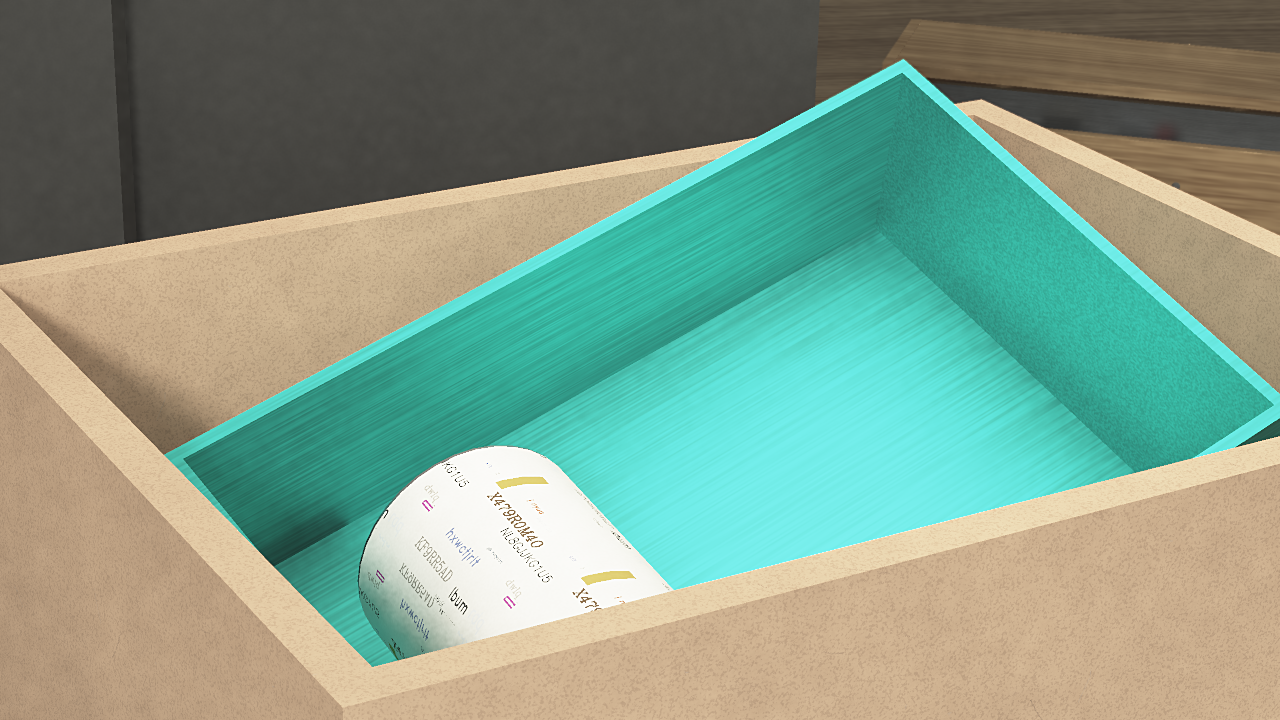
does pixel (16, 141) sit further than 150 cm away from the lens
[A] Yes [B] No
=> [B]
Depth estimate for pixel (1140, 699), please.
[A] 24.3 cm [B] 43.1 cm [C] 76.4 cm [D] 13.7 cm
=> [C]
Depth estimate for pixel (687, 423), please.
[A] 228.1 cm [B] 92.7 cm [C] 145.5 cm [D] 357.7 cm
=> [B]
